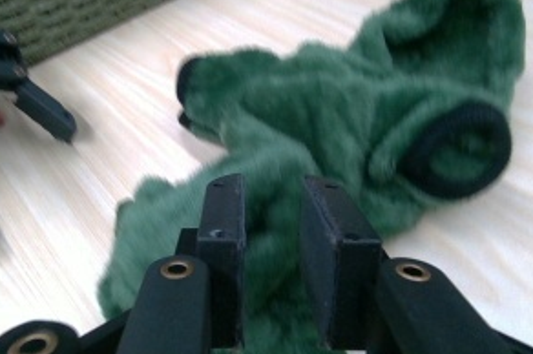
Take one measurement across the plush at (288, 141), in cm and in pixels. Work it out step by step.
Real size ≈ 14.5 cm
Edges: (178, 75), (415, 219)
Apparent size = √((415 - 178)² + (219 - 75)²) = 277 px
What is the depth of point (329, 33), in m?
0.306
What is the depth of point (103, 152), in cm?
25.1
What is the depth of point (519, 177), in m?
0.206
